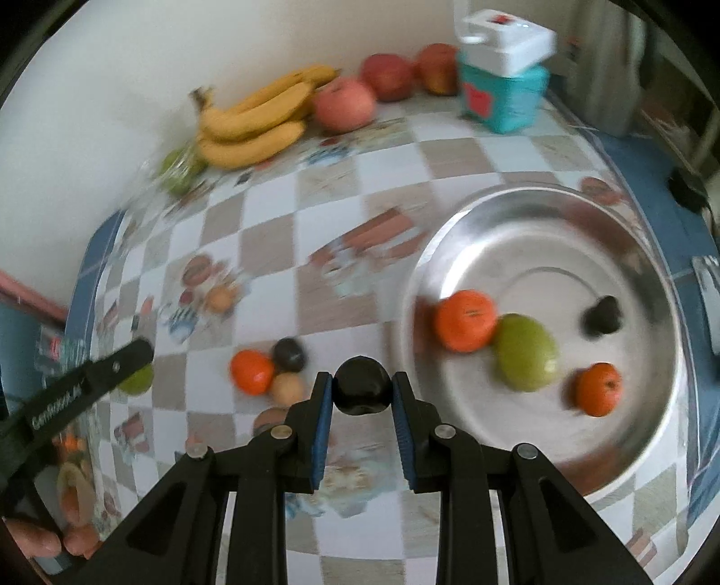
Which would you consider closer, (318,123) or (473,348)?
(473,348)

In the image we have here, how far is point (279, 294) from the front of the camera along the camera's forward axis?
0.746ft

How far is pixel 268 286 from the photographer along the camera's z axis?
0.764 feet

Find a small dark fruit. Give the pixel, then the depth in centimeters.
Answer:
[361, 385], 10.9 centimeters

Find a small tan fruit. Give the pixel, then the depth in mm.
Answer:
(287, 388), 178 mm

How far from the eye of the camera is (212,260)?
0.868 feet

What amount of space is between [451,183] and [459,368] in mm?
158

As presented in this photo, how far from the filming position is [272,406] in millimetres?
198

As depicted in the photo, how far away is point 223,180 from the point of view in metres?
0.312

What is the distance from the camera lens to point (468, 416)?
159 mm

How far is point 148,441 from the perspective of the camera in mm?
219

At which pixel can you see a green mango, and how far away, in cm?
[525,352], 13.5 cm

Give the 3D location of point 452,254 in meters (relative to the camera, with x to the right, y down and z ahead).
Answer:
(0.066, -0.038, 0.183)

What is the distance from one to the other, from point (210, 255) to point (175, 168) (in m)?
0.166

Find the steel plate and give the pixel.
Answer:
(599, 216)

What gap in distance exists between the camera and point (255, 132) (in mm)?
266

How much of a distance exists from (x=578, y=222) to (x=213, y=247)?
356 mm

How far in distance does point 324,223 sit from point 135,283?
305 mm

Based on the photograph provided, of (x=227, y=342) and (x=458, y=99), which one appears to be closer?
(x=227, y=342)

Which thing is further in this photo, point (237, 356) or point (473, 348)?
point (237, 356)

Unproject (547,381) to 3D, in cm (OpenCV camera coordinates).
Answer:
(10.9, 4.2, 12.9)
